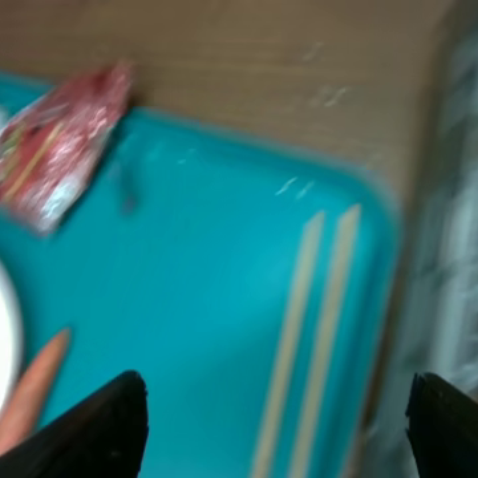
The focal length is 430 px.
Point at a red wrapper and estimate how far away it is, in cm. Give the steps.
Pixel: (29, 178)
Edge pixels: (6, 209), (116, 64)
Span in pixels = √((116 − 6)² + (209 − 64)²) = 182 px
Physical span ≈ 12.5 cm
Distance from the camera = focal length × physical span / span in pixels = 430 × 12.5 / 182 = 29.5 cm
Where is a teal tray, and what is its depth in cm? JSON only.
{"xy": [162, 279], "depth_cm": 30.3}
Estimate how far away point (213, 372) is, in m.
0.29
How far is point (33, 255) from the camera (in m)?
0.31
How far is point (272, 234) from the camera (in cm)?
30.4
